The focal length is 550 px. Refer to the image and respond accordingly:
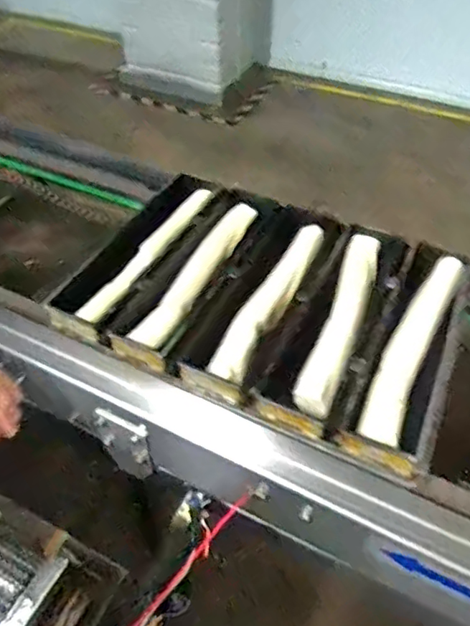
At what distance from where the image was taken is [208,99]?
2736 mm

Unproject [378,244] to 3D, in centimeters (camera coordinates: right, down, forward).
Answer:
(23.2, -11.3, 87.1)

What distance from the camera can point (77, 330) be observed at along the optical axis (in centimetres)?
78.7

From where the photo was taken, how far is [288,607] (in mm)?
1320

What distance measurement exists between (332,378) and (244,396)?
0.119m

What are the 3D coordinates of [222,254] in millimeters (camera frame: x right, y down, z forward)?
(-21, -99, 912)

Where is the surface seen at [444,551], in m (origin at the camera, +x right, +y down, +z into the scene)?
(0.244, 0.274, 0.665)

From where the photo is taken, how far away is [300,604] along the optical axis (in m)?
1.317

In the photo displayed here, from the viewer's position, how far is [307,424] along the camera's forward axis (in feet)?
2.250

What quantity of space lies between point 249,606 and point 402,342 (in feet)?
2.880

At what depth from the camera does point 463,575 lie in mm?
658

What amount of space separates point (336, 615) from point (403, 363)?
2.719 feet

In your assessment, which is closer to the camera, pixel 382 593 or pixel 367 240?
pixel 367 240

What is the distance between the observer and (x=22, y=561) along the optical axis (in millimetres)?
679

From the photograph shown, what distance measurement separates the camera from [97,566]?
77.2cm

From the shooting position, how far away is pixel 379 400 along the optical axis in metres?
0.700

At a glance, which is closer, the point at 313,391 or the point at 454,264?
the point at 313,391

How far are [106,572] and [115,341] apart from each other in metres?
0.307

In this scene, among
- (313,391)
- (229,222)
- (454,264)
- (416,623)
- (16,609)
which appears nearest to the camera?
(16,609)

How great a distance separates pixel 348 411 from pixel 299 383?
0.075 metres

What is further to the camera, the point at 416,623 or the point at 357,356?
the point at 416,623

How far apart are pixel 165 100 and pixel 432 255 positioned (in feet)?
7.121

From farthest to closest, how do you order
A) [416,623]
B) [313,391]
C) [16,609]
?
[416,623], [313,391], [16,609]
